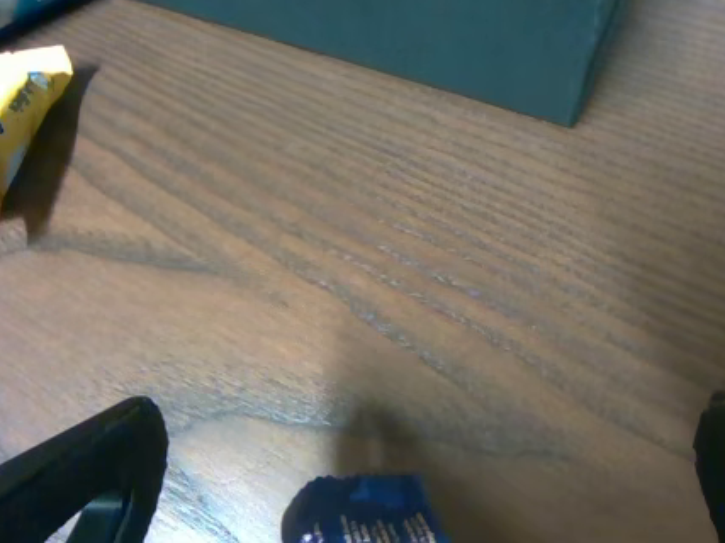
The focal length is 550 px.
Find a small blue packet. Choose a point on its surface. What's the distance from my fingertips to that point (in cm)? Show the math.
Where the fingertips would meet: pixel (425, 437), depth: about 9.5 cm
Small blue packet: pixel (365, 508), depth: about 11.9 cm
Forward = object depth - fingertip depth = 11.9 - 9.5 = 2.4 cm
Right of the fingertips: about -1.3 cm
Down from the fingertips: about 2.4 cm
Straight-line distance = sqrt(forward^2 + right^2 + down^2) = sqrt(2.4^2 + (-1.3)^2 + 2.4^2) = 3.6 cm
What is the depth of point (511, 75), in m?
0.18
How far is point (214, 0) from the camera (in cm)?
21.0
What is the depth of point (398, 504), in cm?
12.2
